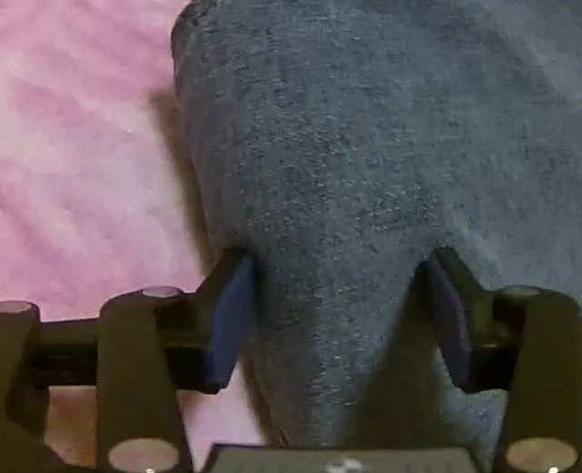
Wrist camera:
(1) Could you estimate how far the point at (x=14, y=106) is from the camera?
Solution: 16.6 centimeters
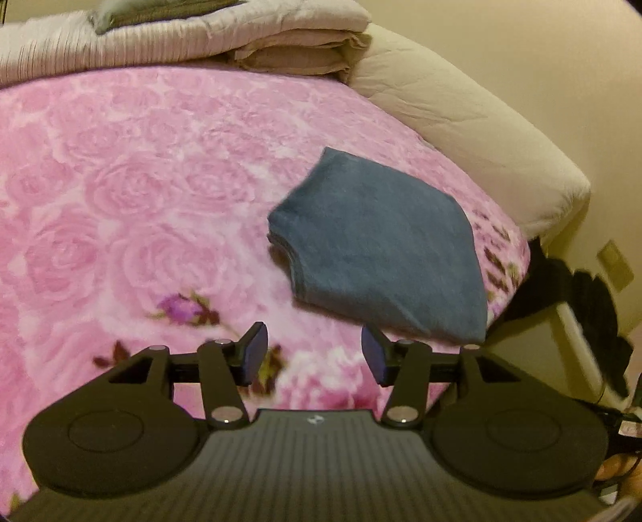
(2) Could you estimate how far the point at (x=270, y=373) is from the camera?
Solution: 21.7 centimeters
